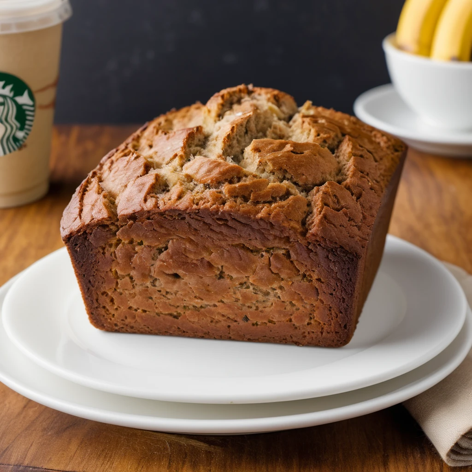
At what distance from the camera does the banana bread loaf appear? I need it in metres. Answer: 0.42 metres.
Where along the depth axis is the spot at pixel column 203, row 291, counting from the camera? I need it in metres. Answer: 0.45 metres.
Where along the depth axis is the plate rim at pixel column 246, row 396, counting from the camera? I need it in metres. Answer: 0.40 metres.
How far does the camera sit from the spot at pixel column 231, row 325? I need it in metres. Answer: 0.45 metres.
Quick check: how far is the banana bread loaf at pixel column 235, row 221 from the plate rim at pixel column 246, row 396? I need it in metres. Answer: 0.08 metres.
